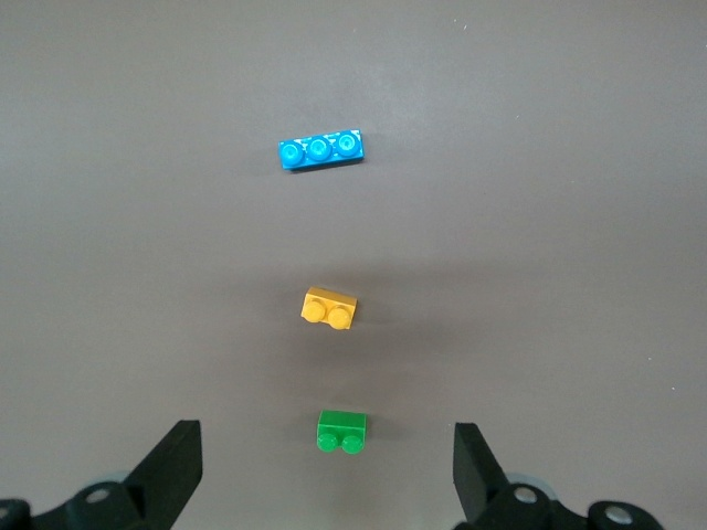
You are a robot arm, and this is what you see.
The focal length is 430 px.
Please estimate the real-world length of the small orange-yellow two-stud plastic block, taking its longest visible dimension. I need it in millimetres. No need to be exact. Answer in JSON.
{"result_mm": 61}
Please estimate the real-world length of the blue three-stud brick located at <335, 148>, taking its longest visible dimension. I need it in millimetres. No need to be exact. Answer in JSON.
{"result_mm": 92}
Please estimate the real-world length of the green brick located at <339, 430>, taking its longest visible dimension. I need it in millimetres. No need to be exact. Answer in JSON.
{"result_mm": 62}
